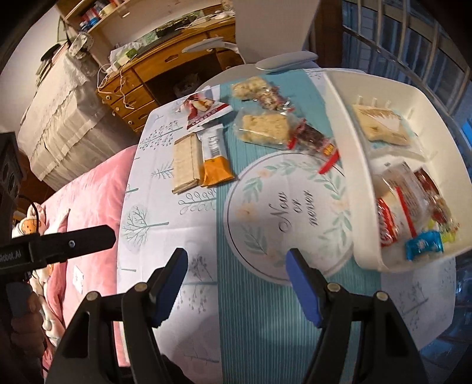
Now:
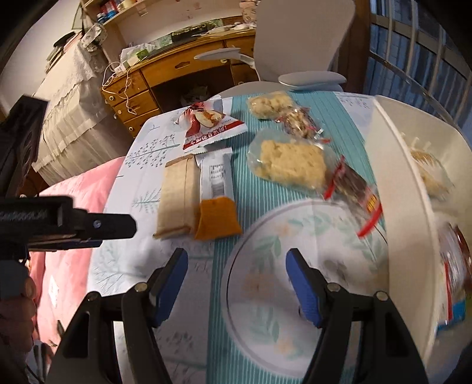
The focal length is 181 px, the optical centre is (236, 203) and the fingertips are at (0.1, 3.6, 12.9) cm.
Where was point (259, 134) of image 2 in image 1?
[240, 112]
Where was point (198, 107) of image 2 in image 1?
[194, 97]
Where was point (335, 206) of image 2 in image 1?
[300, 154]
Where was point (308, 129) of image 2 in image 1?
[277, 103]
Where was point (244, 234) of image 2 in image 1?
[236, 178]
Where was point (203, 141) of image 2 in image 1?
[201, 121]
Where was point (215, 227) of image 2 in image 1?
[215, 176]
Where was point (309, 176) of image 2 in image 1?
[276, 135]
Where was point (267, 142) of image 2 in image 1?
[246, 116]
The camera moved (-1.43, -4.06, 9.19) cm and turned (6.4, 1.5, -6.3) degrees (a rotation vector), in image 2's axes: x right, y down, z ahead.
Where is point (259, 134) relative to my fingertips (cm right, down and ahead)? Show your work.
Match in image 1: (240, 112)
Lens distortion: small
With the camera's turn undone = (240, 112) rotated by (-6.4, -1.5, 6.3) degrees = (244, 137)
Shift in x = 244 - 259 = -15 px
Pixels from centre = 244 - 236 = 8 px
Depth = (focal length * move right - pixels from centre * move ahead) / shift = (181 * (-1.43) - 8 * 9.19) / (-15) = (-258.83 - 73.52) / (-15) = -332.35 / (-15) = 22.2 cm
Right of the camera: about 2.9 cm
Down from the camera: about -8.8 cm
From the fingertips = (right, down, depth) - fingertips = (2.9, -8.8, 22.2) - (0.1, 3.6, 12.9) = (2.8, -12.4, 9.3) cm
Is that point where the fingertips would close? no
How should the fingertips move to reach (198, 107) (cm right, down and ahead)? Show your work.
Match in image 1: (194, 97)
Lens distortion: too large to triangulate
Depth: about 24.5 cm
Right of the camera: about -5.8 cm
Down from the camera: about -14.7 cm
From the fingertips = (right, down, depth) - fingertips = (-5.8, -14.7, 24.5) - (0.1, 3.6, 12.9) = (-5.9, -18.3, 11.6) cm
Is that point where the fingertips would close? no
